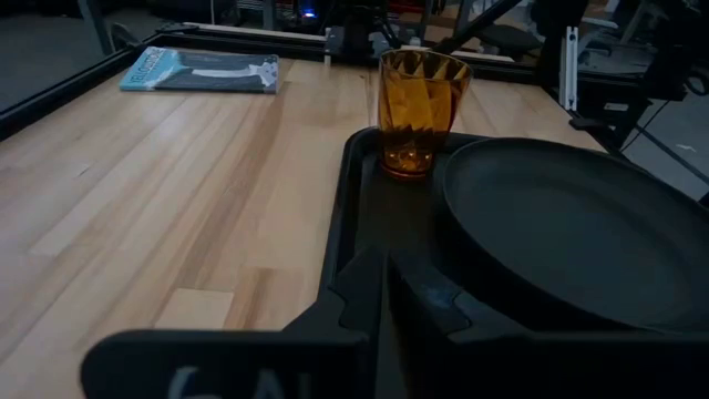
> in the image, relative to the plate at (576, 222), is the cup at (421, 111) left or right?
Left.
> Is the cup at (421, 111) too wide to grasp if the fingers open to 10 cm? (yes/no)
No.
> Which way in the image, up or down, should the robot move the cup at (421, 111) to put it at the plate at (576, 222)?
Down.
